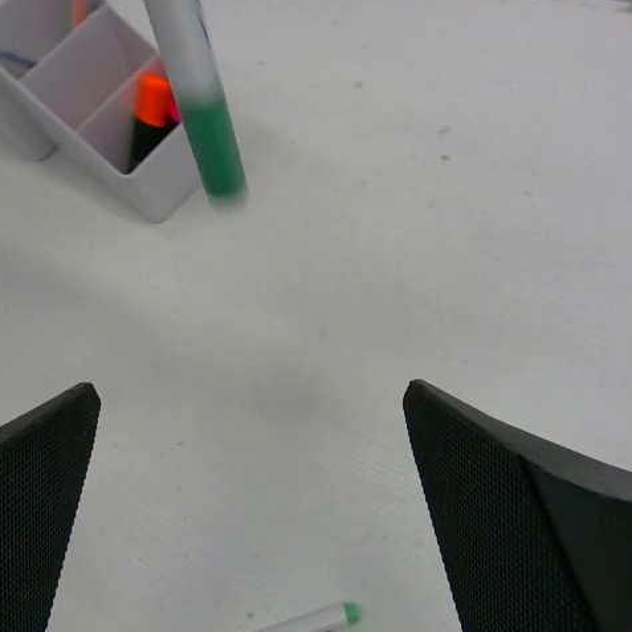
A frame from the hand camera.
the orange highlighter at pixel [153, 97] approach depth from the gripper tips	30.6cm
the white organiser at pixel [40, 78] side-to-side offset from the fingertips	left 16.3cm
TCP to the white organiser at pixel [40, 78] along tool axis	31.1cm
the orange highlighter at pixel [153, 97] left or right of hand	left
